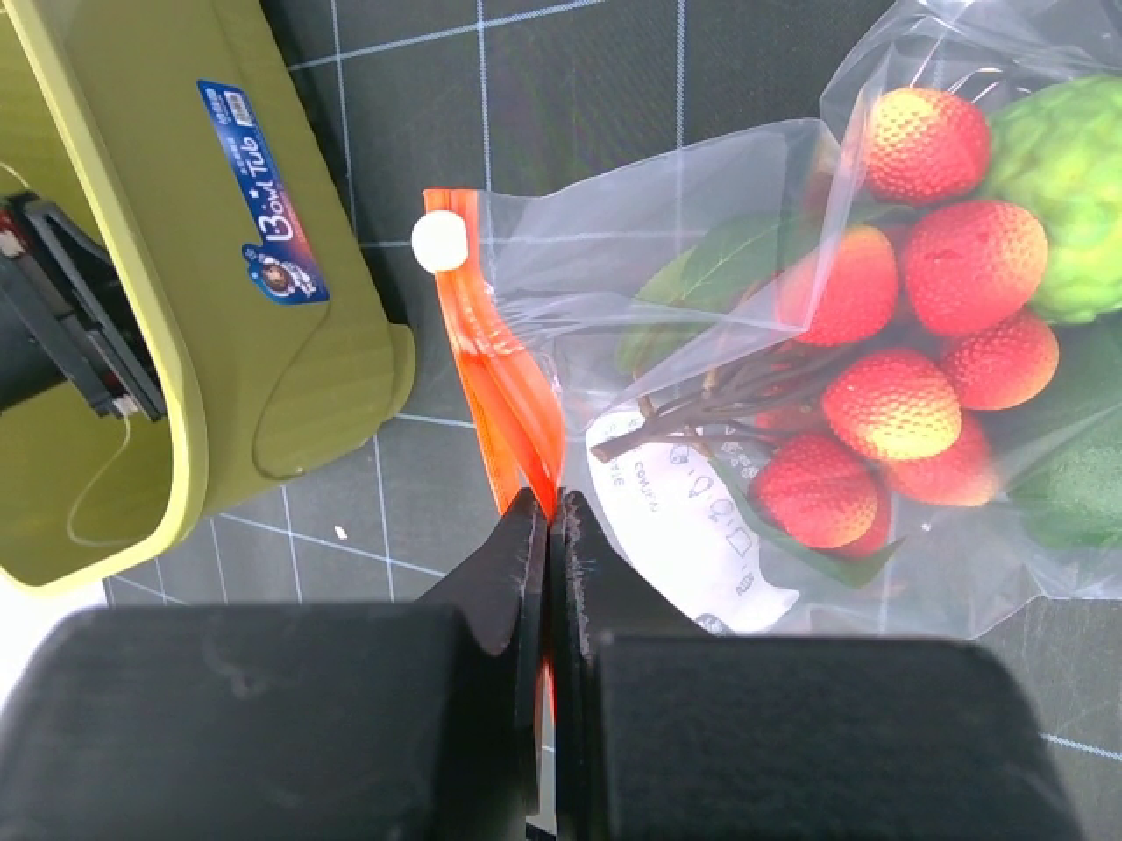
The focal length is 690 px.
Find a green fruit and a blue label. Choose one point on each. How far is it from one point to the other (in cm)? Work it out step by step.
Green fruit: pixel (1061, 158), depth ≈ 23.7 cm
Blue label: pixel (263, 193), depth ≈ 34.4 cm
Difference across the image ≈ 32.6 cm
Depth difference = 34.4 - 23.7 = 10.7 cm
Straight-line distance = √(difference across the image² + depth difference²) = √(32.6² + 10.7²) = 34.3 cm
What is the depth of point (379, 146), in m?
0.40
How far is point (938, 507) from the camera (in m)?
0.29
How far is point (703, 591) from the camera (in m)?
0.34
